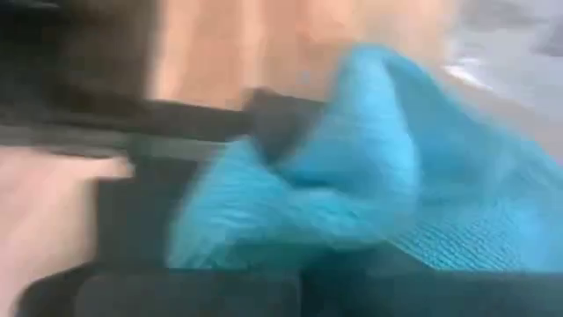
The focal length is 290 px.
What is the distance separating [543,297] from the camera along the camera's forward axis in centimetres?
3.6

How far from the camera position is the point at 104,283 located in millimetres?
36

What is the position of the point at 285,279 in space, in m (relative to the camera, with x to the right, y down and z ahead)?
(0.000, 0.015, 0.035)

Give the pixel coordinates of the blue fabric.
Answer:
(353, 184)

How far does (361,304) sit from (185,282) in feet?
0.13

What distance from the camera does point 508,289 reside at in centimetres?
3.6

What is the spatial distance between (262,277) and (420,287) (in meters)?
0.02

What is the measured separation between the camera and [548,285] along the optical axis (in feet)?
0.12

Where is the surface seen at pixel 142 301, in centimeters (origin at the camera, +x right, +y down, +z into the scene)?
(-1.8, 1.8, 3.6)

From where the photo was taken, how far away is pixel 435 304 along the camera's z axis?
3.7cm

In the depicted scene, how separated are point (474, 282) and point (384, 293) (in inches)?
0.67

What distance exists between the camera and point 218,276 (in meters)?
0.04

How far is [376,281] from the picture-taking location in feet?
0.18

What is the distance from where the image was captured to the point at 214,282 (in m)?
0.04
